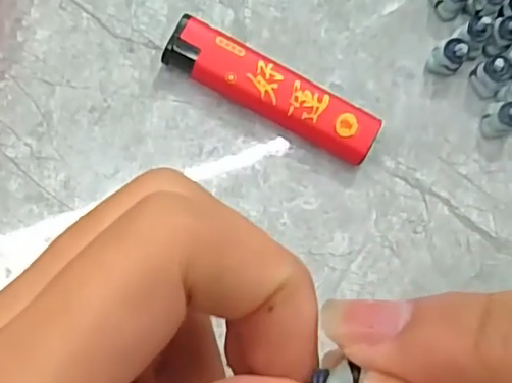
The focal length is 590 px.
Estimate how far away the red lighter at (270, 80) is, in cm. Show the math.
Edges: (170, 36), (371, 148)
Physical size: about 8.0 cm
Size in pixels = sqrt((371 - 170)^2 + (148 - 36)^2) = 230 px
Depth = focal length * physical size / size in pixels = 590 * 8.0 / 230 = 20.5 cm
